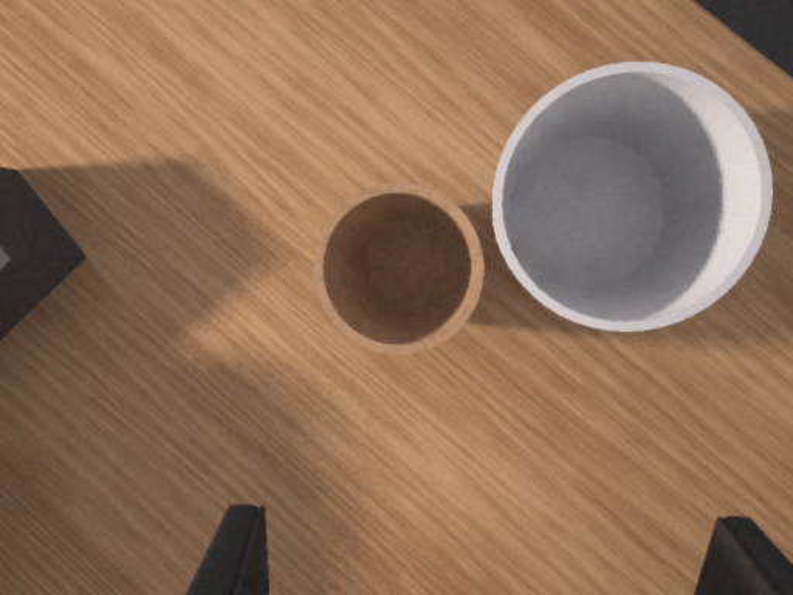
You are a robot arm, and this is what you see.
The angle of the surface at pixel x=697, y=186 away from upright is 4 deg.
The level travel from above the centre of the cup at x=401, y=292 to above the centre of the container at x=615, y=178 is 63 mm.
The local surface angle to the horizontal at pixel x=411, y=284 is 0 deg.
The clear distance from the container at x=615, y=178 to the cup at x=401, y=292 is 5 mm.
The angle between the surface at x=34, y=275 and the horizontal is 90 deg.
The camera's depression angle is 80 deg.
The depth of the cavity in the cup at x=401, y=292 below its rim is 42 mm.
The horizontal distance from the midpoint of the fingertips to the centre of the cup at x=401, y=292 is 53 mm.
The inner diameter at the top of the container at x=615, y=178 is 61 mm.
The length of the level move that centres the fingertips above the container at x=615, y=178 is 72 mm.
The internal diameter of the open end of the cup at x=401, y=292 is 46 mm.
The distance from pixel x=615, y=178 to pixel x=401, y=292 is 85 mm.
